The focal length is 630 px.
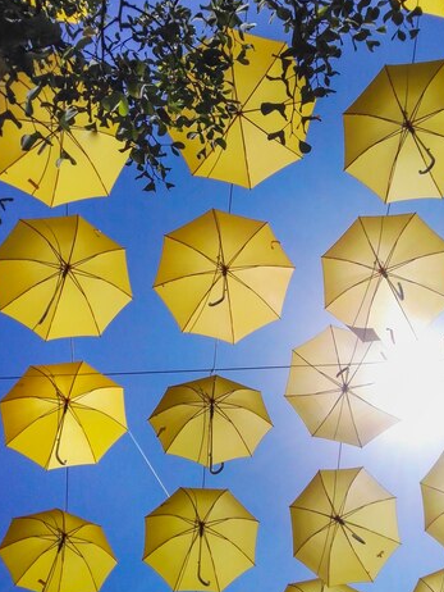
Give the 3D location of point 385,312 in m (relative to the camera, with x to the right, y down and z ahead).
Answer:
(1.74, 0.17, 6.71)

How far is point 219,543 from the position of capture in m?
7.94

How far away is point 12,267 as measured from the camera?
651 centimetres

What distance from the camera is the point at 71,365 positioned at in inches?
280

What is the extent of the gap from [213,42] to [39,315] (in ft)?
11.6

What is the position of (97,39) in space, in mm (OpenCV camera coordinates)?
(-838, -1732, 4235)

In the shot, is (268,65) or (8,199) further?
(268,65)

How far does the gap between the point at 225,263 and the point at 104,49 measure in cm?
293

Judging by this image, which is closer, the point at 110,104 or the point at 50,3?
the point at 110,104

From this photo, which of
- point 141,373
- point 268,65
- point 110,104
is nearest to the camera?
point 110,104

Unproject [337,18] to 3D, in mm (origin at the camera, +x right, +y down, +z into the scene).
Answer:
(746, -1797, 4001)

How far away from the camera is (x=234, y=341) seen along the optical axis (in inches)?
269

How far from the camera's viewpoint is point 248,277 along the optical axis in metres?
6.66

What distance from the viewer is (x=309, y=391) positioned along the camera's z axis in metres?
7.33

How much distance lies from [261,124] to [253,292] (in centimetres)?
179

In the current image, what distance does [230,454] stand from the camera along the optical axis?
7496mm

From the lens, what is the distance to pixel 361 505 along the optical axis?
778cm

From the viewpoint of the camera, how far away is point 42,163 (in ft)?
19.4

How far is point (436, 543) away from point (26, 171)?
7.16 m

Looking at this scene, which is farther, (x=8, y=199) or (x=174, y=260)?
(x=174, y=260)

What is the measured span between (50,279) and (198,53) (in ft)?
10.3

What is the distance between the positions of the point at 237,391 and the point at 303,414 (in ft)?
2.83

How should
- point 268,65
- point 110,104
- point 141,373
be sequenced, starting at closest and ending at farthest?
point 110,104 → point 268,65 → point 141,373
